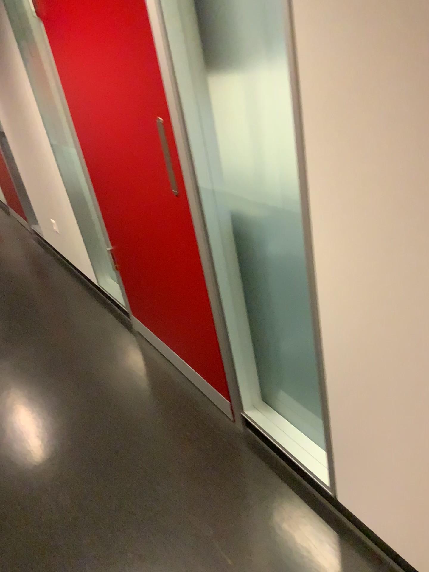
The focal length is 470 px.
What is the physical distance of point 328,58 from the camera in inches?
30.4

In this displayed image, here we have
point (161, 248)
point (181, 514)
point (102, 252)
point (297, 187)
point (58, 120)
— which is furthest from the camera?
point (102, 252)

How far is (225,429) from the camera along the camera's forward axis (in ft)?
5.91

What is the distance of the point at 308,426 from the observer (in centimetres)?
153

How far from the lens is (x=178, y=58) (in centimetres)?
121

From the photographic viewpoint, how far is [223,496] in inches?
60.6

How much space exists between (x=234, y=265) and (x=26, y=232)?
349 centimetres

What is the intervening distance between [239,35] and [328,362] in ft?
2.59

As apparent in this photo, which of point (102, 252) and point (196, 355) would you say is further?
point (102, 252)

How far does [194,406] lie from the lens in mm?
1942

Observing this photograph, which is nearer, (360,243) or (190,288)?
(360,243)

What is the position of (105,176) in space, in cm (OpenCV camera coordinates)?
(-45, -43, 198)

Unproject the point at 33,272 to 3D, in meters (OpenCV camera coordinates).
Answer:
(-1.34, -0.05, 3.54)

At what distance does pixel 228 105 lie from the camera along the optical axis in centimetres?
126

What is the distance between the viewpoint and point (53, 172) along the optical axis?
2.75 metres

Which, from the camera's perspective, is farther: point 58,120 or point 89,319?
point 89,319

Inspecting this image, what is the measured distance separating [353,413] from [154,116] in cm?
96

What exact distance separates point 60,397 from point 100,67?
141 cm

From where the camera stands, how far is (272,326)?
148cm

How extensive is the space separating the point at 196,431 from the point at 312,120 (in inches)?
51.9

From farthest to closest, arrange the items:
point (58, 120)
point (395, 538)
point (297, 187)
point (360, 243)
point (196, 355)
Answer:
point (58, 120), point (196, 355), point (395, 538), point (297, 187), point (360, 243)

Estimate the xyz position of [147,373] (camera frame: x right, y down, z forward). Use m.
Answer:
(-0.31, 0.44, 2.21)

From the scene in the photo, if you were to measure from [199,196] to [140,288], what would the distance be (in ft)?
2.95
